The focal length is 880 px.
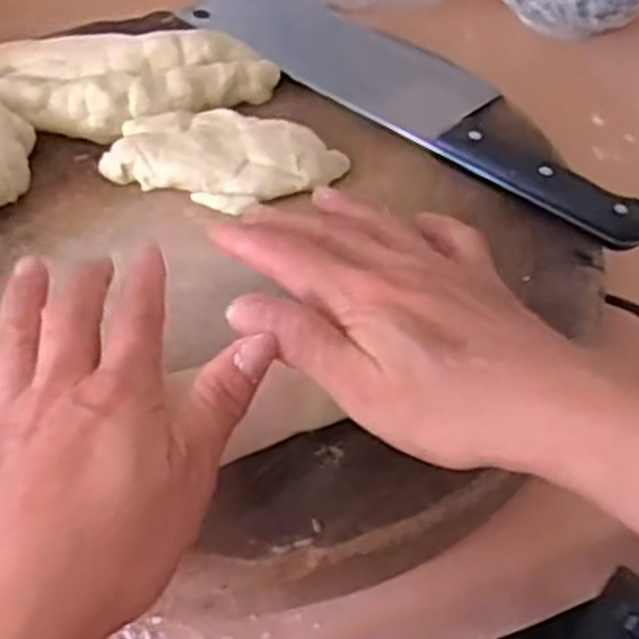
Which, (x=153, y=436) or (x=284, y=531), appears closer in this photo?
(x=153, y=436)

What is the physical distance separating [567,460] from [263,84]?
0.290m

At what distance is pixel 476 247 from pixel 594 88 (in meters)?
0.279

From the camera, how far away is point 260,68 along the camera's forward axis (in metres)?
0.473

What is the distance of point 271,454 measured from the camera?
0.338 meters

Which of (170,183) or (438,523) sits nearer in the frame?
(438,523)

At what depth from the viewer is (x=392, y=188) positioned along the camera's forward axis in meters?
0.438

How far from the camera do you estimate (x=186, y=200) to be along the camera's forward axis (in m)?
0.430

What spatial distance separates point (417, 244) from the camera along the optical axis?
33.5cm

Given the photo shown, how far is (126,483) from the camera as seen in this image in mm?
255

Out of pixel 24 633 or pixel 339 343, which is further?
pixel 339 343

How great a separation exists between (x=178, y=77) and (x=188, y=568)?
0.255 metres

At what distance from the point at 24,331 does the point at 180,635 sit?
0.414ft

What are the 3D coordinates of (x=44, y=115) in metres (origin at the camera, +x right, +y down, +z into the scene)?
(-0.136, -0.101, 0.450)

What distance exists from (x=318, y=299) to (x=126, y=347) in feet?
0.219

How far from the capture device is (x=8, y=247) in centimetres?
40.9

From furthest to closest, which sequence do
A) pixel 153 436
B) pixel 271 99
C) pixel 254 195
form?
pixel 271 99, pixel 254 195, pixel 153 436

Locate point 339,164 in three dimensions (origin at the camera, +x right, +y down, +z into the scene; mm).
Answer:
(10, -77, 441)

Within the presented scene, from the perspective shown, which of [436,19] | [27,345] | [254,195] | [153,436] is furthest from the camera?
[436,19]

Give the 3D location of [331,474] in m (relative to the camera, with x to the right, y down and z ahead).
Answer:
(0.005, 0.059, 0.337)

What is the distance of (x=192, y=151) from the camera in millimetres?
428

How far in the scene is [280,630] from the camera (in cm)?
33.6

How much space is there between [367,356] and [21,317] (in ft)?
0.412
